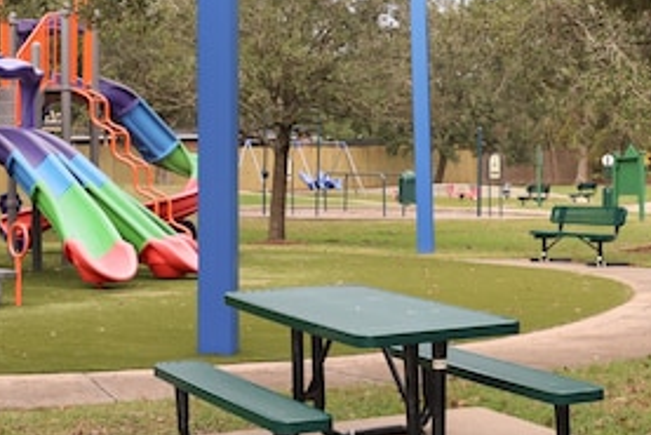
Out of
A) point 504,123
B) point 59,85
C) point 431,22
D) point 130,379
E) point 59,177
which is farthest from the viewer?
point 504,123

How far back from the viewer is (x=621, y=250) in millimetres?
22834

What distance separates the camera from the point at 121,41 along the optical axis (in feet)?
87.4

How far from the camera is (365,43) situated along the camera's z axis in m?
23.9

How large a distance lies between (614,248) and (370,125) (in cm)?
476

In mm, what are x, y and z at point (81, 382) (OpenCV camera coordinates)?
(-1590, 1075, 8660)

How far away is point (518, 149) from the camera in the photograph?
6363 cm

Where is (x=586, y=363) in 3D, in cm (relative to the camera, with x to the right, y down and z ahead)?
(179, 100, 966)

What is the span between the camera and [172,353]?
10148mm

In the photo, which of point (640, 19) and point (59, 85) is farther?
point (640, 19)

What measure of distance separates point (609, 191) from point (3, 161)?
72.2ft

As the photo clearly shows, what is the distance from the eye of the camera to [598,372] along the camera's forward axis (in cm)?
920

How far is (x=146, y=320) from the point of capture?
39.9 feet

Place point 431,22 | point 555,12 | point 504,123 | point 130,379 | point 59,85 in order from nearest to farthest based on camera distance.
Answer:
1. point 130,379
2. point 59,85
3. point 555,12
4. point 431,22
5. point 504,123

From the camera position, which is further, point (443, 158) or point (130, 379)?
point (443, 158)

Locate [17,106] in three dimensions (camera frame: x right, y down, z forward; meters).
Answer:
(-3.80, -1.36, 16.19)

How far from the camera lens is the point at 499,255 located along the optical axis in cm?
2191

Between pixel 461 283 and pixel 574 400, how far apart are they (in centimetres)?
1022

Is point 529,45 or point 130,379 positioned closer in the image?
point 130,379

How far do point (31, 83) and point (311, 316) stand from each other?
11.3 m

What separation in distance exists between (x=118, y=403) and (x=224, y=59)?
110 inches

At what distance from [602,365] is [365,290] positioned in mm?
3032

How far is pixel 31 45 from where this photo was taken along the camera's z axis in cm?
1724
